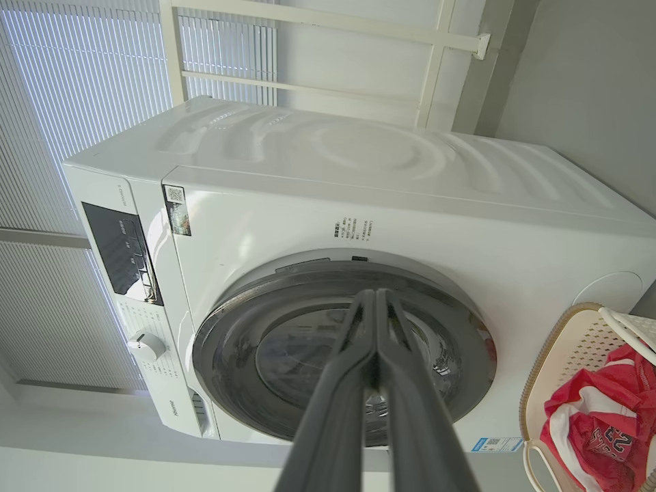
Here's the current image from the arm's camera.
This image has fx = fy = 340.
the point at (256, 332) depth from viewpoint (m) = 0.50
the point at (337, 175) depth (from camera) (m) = 0.51
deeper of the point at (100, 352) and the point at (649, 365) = point at (100, 352)
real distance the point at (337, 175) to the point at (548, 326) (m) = 0.40
